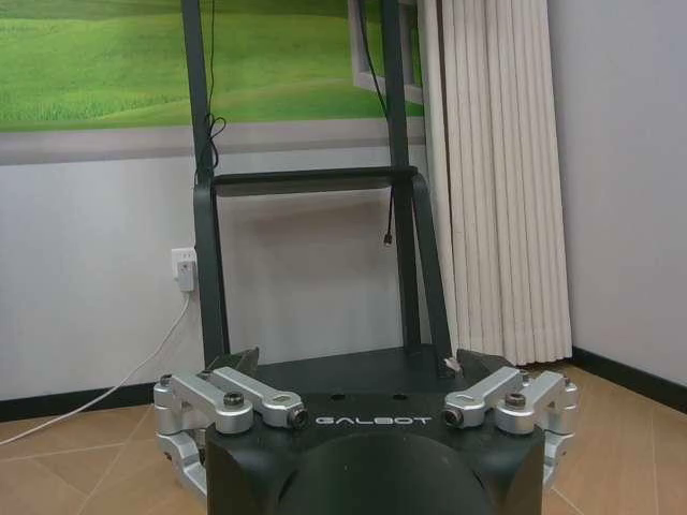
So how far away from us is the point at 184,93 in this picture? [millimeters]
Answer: 1160 millimeters, roughly.
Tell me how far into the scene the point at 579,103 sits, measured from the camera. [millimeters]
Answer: The depth is 1131 millimeters.
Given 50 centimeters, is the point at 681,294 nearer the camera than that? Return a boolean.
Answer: false
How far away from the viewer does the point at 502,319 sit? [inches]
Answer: Estimated at 46.9 inches.
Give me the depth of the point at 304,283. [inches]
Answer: It's about 49.1 inches away.
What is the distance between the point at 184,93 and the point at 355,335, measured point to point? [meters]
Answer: Estimated: 0.852 meters.
